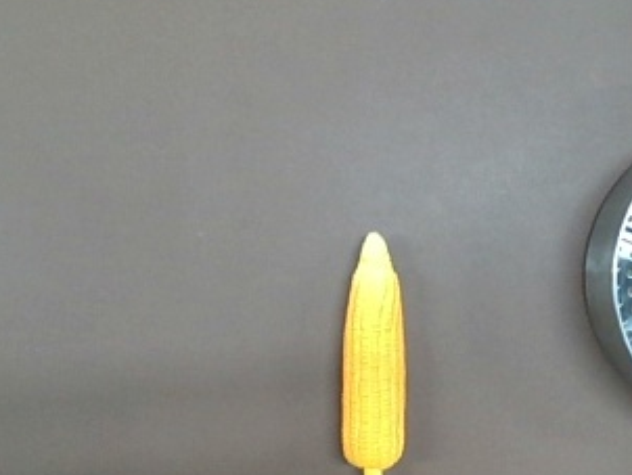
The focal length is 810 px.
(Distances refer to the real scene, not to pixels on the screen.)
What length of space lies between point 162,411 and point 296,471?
0.121m

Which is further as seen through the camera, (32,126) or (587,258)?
(32,126)

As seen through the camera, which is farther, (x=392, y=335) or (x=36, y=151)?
(x=36, y=151)

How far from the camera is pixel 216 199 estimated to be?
2.168 ft

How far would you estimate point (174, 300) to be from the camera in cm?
66.2

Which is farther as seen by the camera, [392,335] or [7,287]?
[7,287]

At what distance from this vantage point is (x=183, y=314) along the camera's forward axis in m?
0.661

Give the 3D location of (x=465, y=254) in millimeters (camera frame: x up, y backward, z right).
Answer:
(-14, -644, 119)

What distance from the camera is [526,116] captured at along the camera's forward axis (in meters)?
0.642

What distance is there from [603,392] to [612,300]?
0.312ft

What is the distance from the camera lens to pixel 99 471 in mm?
664

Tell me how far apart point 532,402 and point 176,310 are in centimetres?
29.8

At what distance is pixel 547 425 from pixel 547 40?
30.4cm

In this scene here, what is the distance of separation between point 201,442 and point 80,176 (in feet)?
0.772

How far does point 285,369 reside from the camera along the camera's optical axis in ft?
2.145

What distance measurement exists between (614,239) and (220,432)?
0.344m

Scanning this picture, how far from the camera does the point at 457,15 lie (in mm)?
648

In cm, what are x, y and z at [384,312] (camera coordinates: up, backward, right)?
(-5.8, -61.1, 5.2)

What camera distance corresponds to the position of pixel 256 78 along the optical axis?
25.99 inches

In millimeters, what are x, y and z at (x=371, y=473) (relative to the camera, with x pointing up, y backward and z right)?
(-186, -619, 43)

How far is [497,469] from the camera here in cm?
63.8
